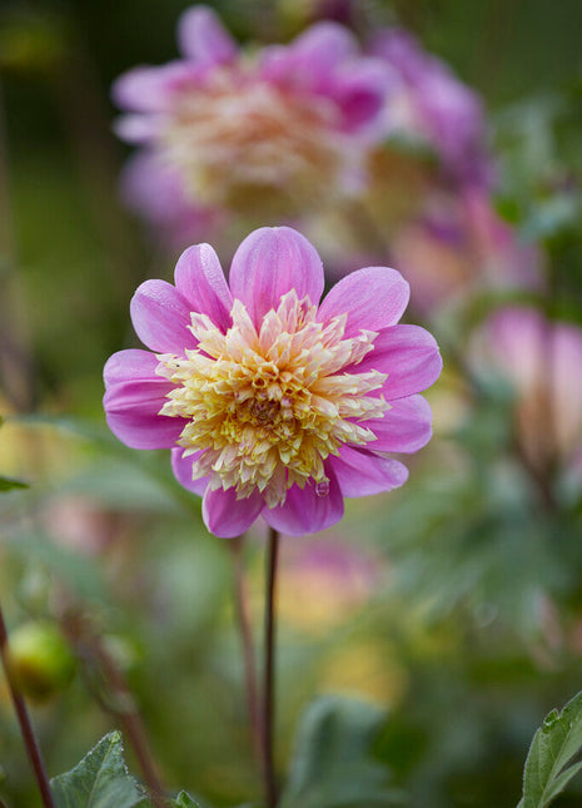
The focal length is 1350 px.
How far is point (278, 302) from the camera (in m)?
0.30
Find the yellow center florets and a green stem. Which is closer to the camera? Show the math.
Yellow center florets: at (270, 397), depth ≈ 29.7 cm
Green stem: at (247, 647), depth ≈ 40.2 cm
Depths: 29.7 < 40.2
Closer: yellow center florets
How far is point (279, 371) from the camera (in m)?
0.30
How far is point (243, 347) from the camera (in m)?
0.30
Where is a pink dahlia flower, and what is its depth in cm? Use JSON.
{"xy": [274, 382], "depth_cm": 29.9}
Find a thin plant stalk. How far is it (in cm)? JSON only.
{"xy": [270, 668], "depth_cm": 32.8}
